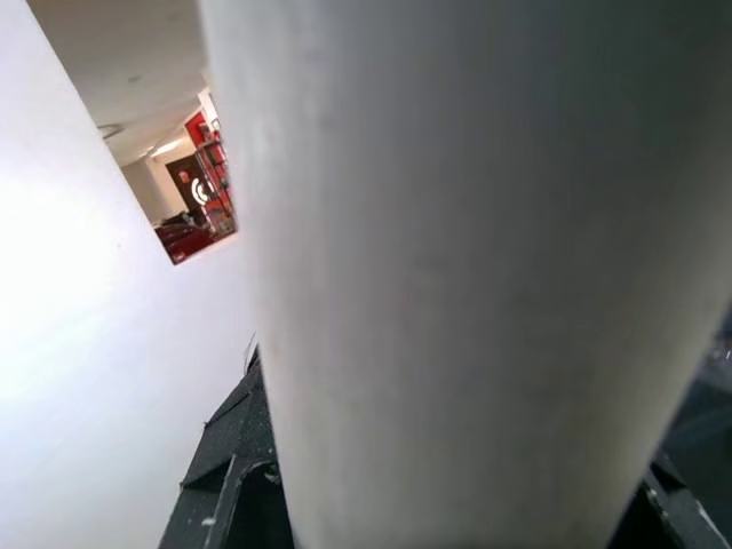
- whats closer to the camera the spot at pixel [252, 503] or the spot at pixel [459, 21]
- The spot at pixel [459, 21].
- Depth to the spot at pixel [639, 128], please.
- 1.6 inches.
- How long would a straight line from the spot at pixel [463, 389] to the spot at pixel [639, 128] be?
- 1.2 inches.
